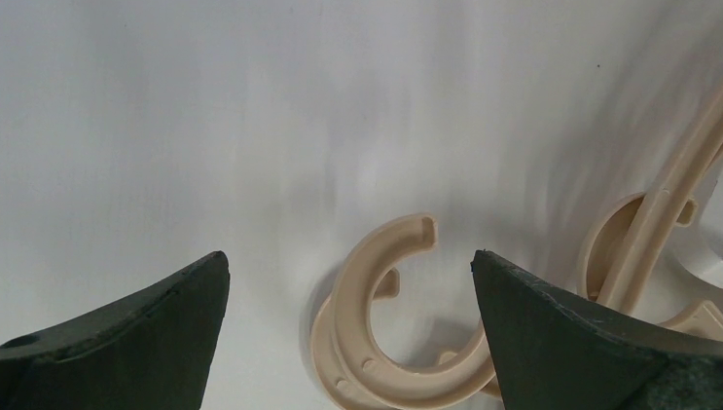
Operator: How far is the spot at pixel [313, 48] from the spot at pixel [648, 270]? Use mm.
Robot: 186mm
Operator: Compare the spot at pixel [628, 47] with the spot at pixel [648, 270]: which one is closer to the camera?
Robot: The spot at pixel [648, 270]
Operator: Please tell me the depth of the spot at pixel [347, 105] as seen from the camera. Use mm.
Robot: 208mm
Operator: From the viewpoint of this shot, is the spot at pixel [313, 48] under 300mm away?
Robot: Yes
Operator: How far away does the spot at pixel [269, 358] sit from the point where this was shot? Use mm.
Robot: 206mm
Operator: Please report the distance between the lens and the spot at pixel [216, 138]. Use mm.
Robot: 201mm
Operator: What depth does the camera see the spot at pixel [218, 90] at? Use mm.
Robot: 201mm
